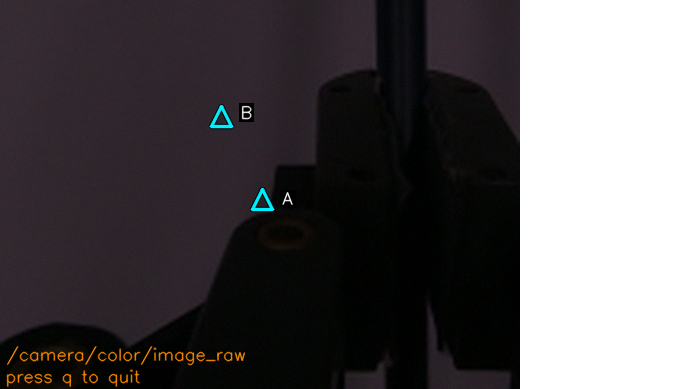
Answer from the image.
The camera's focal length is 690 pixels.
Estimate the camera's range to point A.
Close to 0.145 m.

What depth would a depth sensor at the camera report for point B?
About 0.152 m from the camera.

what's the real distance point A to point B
Roughly 0.021 m in a straight line.

